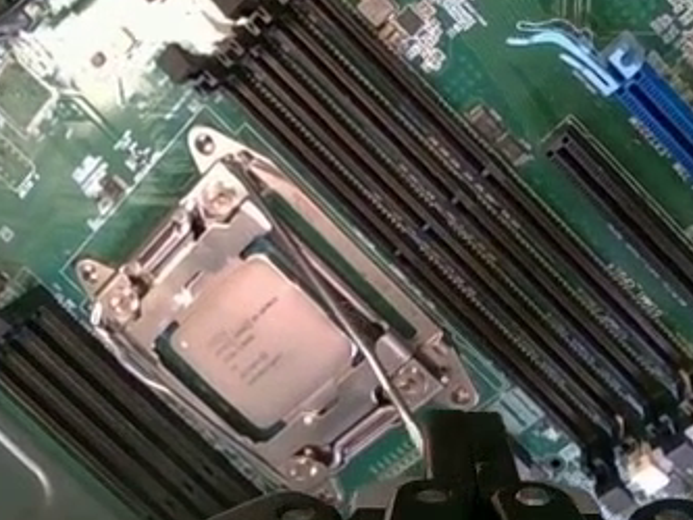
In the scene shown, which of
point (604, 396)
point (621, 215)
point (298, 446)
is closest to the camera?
point (621, 215)

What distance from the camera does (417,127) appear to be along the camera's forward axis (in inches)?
7.75

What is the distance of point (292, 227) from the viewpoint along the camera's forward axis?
0.706 feet

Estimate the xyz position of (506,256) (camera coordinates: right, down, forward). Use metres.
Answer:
(0.040, -0.001, 0.200)

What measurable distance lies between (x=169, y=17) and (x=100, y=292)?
0.267ft

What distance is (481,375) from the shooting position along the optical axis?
22.1 centimetres

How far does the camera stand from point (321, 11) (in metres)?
0.188

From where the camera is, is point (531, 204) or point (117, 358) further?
point (117, 358)

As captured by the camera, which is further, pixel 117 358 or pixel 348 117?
pixel 117 358

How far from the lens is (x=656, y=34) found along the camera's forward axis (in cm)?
17.5

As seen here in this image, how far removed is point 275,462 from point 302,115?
0.342 feet

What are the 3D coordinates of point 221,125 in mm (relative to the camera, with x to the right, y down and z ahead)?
(-32, -35, 213)

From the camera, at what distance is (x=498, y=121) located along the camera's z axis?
0.630 feet

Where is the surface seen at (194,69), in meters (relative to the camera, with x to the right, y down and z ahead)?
(-0.035, -0.044, 0.189)

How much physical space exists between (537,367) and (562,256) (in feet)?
0.109

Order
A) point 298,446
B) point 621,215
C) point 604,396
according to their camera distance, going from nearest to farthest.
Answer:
point 621,215, point 604,396, point 298,446

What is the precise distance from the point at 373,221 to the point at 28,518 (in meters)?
0.145

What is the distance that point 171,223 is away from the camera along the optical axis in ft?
0.727

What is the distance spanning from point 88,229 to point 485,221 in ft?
0.372

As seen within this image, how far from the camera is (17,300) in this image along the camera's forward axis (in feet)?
0.787

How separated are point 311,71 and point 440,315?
0.234ft

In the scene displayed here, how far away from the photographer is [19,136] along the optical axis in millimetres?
231

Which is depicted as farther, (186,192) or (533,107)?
(186,192)
